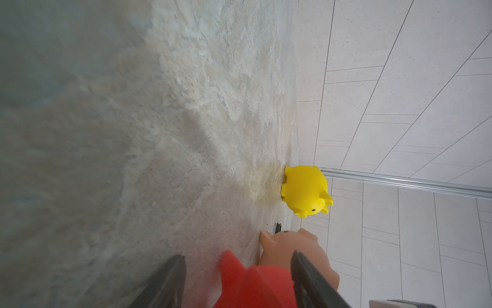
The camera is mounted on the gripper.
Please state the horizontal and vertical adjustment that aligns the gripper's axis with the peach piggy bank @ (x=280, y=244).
The in-plane displacement from the gripper axis to the peach piggy bank @ (x=280, y=244) amounts to 6.0 cm right and 11.8 cm down.
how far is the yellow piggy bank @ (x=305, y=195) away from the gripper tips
The yellow piggy bank @ (x=305, y=195) lies roughly 32.1 cm from the fingertips.
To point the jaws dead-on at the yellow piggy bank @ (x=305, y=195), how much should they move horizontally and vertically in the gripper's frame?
The sideways and vertical offset from the gripper's axis to the yellow piggy bank @ (x=305, y=195) is 14.8 cm right and 14.6 cm down.
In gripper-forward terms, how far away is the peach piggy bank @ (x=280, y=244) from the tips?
The gripper's remaining advance to be level with the peach piggy bank @ (x=280, y=244) is 10.4 cm.
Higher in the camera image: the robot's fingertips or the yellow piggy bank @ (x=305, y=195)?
The yellow piggy bank @ (x=305, y=195) is higher in the camera image.
